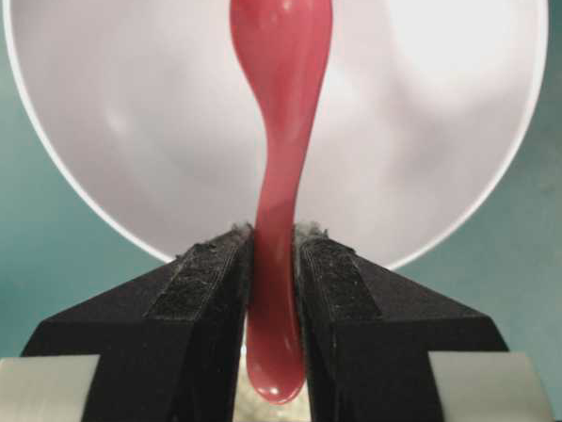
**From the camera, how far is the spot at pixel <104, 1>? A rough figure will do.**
8 inches

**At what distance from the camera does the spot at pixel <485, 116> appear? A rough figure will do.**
7 inches

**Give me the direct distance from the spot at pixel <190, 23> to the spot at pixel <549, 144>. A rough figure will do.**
6 inches

